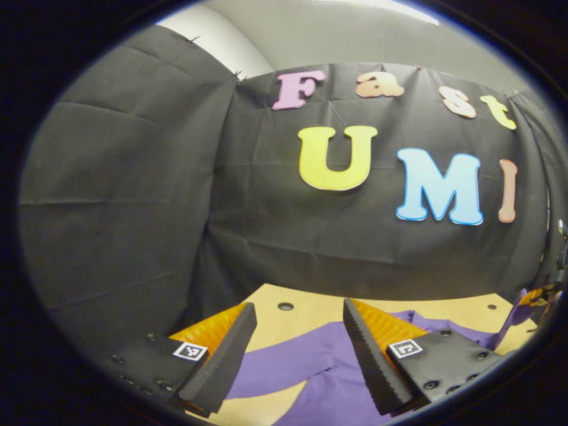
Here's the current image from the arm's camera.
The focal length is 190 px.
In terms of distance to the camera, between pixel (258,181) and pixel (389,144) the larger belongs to pixel (258,181).
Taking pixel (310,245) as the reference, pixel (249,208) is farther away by 6 inches.
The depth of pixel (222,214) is 41 inches.
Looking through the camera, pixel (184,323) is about 33 inches away.
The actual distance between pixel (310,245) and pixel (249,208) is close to 15 inches.
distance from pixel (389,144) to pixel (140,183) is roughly 44 inches
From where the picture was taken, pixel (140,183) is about 26 inches away.
